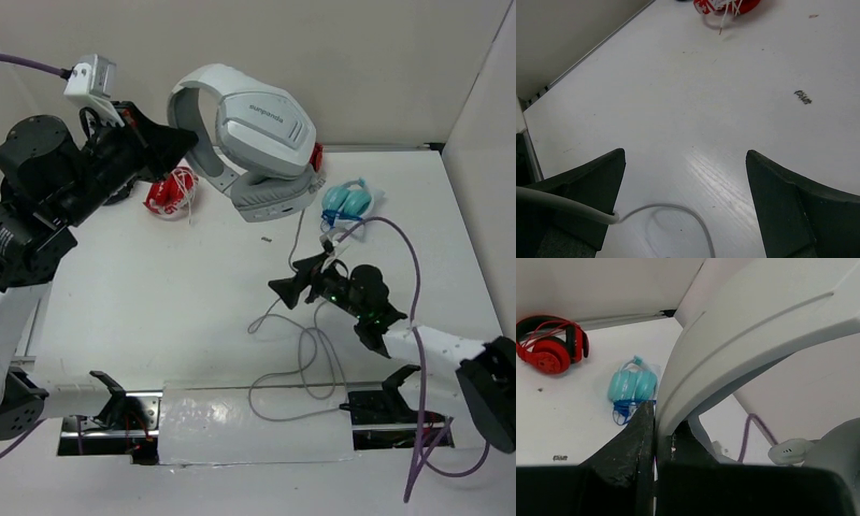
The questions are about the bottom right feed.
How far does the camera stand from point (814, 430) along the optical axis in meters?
0.851

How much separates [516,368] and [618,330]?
12.49 inches

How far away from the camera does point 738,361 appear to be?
0.085m

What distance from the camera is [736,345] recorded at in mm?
86

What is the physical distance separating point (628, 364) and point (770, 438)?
0.471 m

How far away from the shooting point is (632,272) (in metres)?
0.842

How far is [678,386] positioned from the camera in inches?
3.92

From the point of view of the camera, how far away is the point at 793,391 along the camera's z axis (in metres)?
0.867

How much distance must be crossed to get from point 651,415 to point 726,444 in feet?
2.536

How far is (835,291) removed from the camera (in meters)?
0.075

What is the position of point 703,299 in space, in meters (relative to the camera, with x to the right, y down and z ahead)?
(0.051, -0.278, 1.016)

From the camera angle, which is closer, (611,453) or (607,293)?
(611,453)

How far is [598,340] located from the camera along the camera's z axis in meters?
0.874

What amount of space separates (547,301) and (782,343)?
80.0 centimetres

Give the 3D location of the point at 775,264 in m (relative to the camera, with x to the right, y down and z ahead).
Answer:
(0.025, -0.035, 0.090)

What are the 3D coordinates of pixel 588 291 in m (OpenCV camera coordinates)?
(-0.257, -0.248, 0.808)

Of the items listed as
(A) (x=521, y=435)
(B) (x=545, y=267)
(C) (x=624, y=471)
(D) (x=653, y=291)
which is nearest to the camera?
(C) (x=624, y=471)

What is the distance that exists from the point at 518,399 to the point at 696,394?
0.682m

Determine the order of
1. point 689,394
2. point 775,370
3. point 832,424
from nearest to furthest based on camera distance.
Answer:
point 689,394, point 832,424, point 775,370

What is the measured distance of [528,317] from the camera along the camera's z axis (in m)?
0.756

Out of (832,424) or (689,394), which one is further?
(832,424)

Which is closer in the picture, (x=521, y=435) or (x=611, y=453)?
(x=611, y=453)

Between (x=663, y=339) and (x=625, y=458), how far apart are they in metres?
0.933
